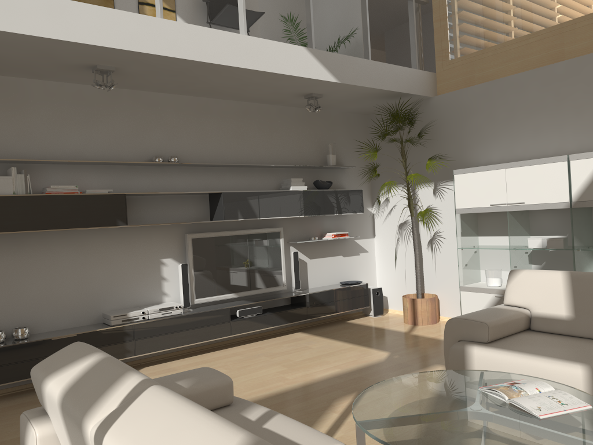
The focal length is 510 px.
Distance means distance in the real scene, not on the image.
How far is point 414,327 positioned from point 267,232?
6.62 feet

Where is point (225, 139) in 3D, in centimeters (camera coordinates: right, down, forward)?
(-79, -92, 570)

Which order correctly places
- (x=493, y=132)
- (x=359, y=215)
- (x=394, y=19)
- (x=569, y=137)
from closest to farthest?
(x=569, y=137), (x=493, y=132), (x=359, y=215), (x=394, y=19)

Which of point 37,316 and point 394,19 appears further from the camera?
point 394,19

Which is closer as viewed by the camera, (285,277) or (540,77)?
(540,77)

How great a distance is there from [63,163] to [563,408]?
4.22 m

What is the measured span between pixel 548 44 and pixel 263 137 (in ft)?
10.3

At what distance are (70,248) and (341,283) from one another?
3326 mm

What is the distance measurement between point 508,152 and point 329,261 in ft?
8.12

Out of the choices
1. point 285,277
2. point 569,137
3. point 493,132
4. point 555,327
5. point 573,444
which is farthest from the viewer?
point 285,277

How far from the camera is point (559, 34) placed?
5076 mm

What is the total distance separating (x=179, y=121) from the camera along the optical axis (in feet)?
17.7

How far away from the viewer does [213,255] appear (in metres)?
5.47

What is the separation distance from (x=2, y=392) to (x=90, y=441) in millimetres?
3485

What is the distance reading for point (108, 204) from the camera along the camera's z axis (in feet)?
15.1

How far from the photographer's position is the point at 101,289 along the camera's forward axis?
191 inches

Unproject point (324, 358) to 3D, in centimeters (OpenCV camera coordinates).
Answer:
(26, 128, 485)

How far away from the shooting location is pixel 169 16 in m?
5.34

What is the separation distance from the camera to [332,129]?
21.9ft

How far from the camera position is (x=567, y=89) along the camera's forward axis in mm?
4944

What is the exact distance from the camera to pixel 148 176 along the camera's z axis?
16.9ft

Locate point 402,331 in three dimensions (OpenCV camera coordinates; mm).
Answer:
(1195, 1221, 5776)
